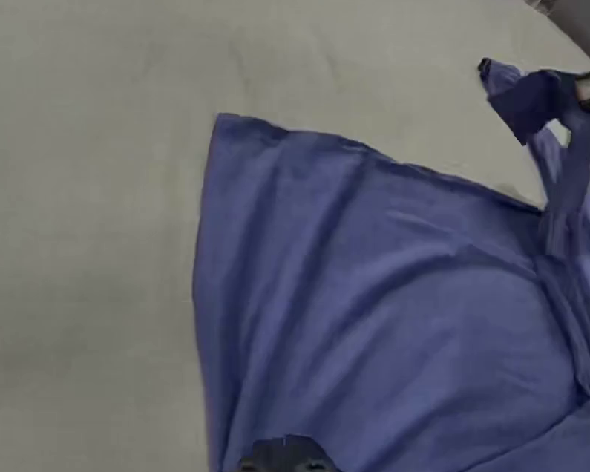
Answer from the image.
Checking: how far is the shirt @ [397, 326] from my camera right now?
29.5 centimeters
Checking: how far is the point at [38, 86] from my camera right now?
33.7 centimeters
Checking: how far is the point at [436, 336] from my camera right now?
29.9 centimeters
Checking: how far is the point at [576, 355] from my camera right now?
32.2 centimeters
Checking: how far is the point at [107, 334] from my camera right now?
23.5 centimeters
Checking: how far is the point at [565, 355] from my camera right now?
32.3 centimeters
